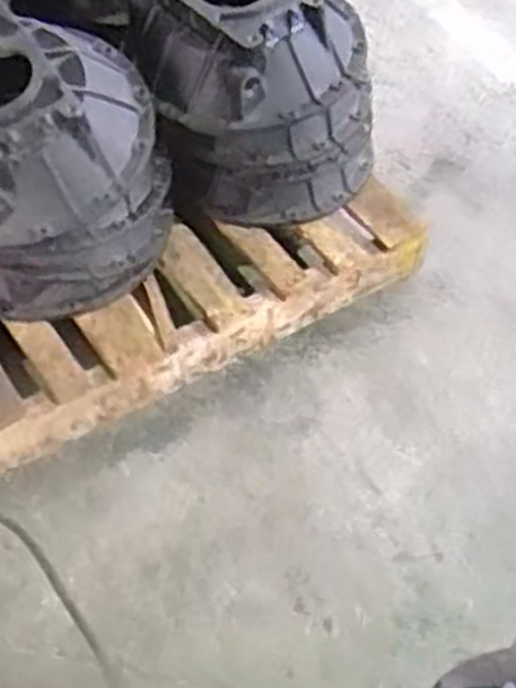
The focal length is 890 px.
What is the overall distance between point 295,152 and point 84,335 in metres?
0.43

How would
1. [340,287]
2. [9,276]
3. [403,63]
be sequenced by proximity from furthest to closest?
[403,63] > [340,287] > [9,276]

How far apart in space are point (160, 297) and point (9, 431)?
32.4 cm

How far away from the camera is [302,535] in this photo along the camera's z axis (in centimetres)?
127.5

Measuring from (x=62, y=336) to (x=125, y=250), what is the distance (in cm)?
15.8

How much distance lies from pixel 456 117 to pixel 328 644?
115.8 centimetres

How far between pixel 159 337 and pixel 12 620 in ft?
1.47

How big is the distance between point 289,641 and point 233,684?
0.09 metres

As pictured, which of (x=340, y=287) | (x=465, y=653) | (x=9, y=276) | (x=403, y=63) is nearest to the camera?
(x=465, y=653)

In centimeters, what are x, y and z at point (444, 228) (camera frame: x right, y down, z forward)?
(35.1, -21.7, 165.4)

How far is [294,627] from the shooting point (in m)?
1.19

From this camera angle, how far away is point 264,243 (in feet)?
4.82

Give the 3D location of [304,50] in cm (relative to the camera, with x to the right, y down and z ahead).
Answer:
(7.1, -43.8, 133.9)

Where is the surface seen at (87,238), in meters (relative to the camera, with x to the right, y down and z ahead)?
(-0.239, -0.148, 1.281)

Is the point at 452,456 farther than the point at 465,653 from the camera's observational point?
Yes

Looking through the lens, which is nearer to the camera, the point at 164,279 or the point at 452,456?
the point at 452,456

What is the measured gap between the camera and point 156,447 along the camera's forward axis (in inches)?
53.46

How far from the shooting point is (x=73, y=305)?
1363 millimetres

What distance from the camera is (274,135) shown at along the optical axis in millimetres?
1354

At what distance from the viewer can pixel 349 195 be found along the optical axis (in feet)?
5.02

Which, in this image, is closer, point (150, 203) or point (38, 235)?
point (38, 235)

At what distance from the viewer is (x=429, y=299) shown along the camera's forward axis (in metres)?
1.55

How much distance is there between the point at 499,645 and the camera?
1.16m
